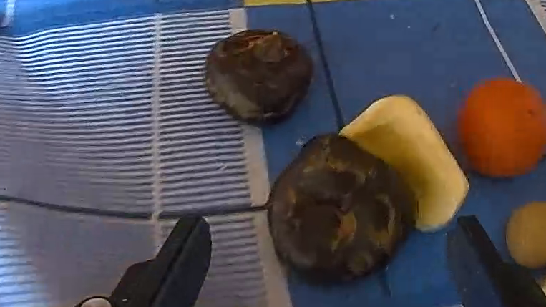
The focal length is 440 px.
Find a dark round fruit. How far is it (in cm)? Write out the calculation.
Pixel: (260, 75)
Endpoints: (217, 41), (297, 105)
Size in pixels = √((297 - 217)² + (105 - 41)²) = 102 px
Real size ≈ 4.2 cm
Distance = focal length · real size / size in pixels = 440 · 4.2 / 102 = 18.1 cm
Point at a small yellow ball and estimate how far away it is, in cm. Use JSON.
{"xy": [540, 234], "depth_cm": 14.1}
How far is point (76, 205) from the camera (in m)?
0.142
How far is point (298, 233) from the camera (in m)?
0.135
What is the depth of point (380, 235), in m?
0.130
